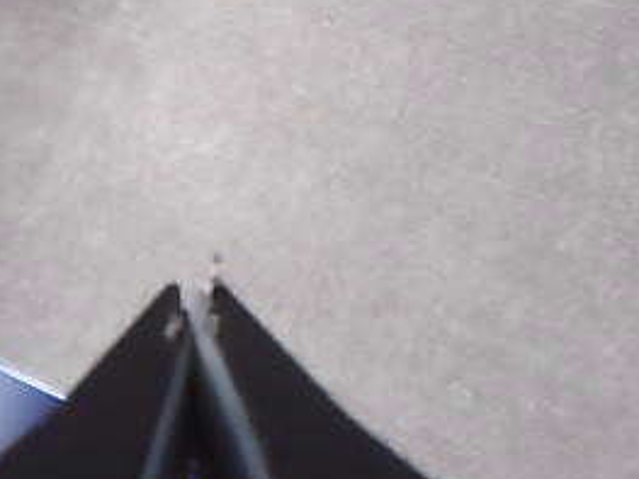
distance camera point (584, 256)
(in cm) It's roughly 39.3 cm from the lens.
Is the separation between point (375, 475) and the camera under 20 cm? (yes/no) yes
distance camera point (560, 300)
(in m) Point (560, 300) sits about 0.393 m away.
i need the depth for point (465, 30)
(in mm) The depth is 414 mm.
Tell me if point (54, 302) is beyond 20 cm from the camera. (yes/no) yes
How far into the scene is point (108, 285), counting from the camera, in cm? It's about 43.5 cm away.
